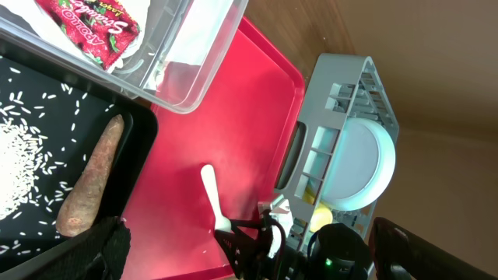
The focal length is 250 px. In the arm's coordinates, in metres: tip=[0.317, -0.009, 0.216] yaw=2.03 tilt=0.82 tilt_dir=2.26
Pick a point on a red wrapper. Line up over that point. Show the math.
Red wrapper: at (96, 22)
Going straight down, the gripper lands at: (80, 127)
Gap right in the picture ≈ 0.019 m
Gap up in the picture ≈ 0.094 m
Picture right, in the arm's axes = (cos(yaw), sin(yaw)) = (cos(2.03), sin(2.03)) = (-0.443, 0.896)
Picture up, in the arm's axes = (-sin(yaw), cos(yaw)) = (-0.896, -0.443)
Move = gap right * picture right + gap up * picture up = 0.019 * (-0.443, 0.896) + 0.094 * (-0.896, -0.443) = (-0.093, -0.025) m
Target = tip + move = (0.317, -0.009) + (-0.093, -0.025) = (0.224, -0.034) m
Length of the move = sqrt((-0.093)^2 + (-0.025)^2) = 0.096 m
Lined up already (within 0.02 m)? 0.096 >= 0.02, so no
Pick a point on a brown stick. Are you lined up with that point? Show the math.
Brown stick: at (78, 211)
Going straight down, the gripper lands at: (80, 127)
Gap right in the picture ≈ -0.020 m
Gap up in the picture ≈ -0.074 m
Picture right, in the arm's axes = (cos(yaw), sin(yaw)) = (cos(2.03), sin(2.03)) = (-0.443, 0.896)
Picture up, in the arm's axes = (-sin(yaw), cos(yaw)) = (-0.896, -0.443)
Move = gap right * picture right + gap up * picture up = -0.020 * (-0.443, 0.896) + (-0.074) * (-0.896, -0.443) = (0.075, 0.015) m
Target = tip + move = (0.317, -0.009) + (0.075, 0.015) = (0.392, 0.006) m
Length of the move = sqrt(0.075^2 + 0.015^2) = 0.076 m
Lined up (within 0.02 m)? 0.076 >= 0.02, so no
